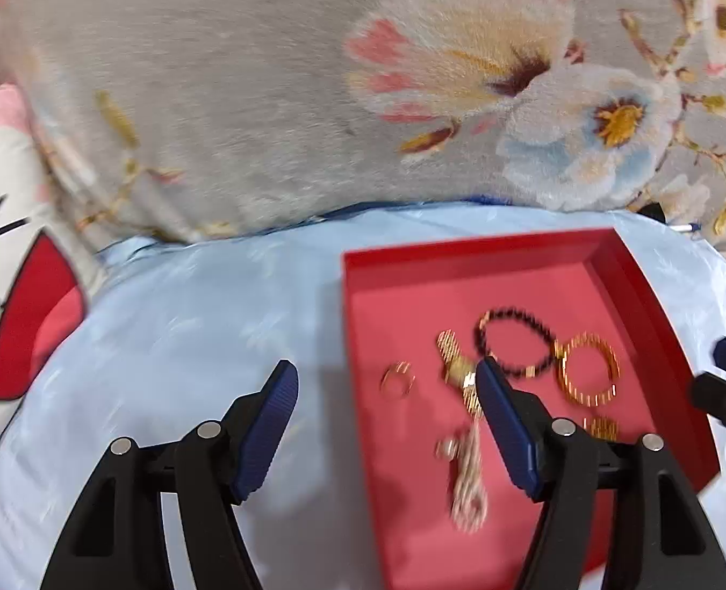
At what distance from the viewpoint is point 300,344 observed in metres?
0.249

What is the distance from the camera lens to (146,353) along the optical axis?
0.239 metres

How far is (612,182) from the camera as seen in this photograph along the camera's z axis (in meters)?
0.289

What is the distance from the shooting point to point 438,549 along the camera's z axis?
5.99 inches

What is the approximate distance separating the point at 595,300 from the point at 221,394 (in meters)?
0.321

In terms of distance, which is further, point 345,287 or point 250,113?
point 250,113

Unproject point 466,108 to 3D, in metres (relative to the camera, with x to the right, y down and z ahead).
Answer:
(0.085, -0.155, 0.234)

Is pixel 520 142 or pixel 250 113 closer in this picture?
pixel 250 113

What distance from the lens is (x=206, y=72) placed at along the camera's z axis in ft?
0.634

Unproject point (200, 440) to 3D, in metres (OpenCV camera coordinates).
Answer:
(-0.042, 0.038, 0.072)

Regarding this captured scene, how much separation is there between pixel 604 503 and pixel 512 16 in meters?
0.355

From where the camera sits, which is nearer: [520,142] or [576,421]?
[576,421]

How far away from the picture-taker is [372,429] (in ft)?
0.658

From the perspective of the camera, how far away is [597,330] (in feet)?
0.743

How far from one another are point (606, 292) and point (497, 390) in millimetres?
241

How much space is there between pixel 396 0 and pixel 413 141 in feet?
0.422

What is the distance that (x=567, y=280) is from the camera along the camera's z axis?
0.256m
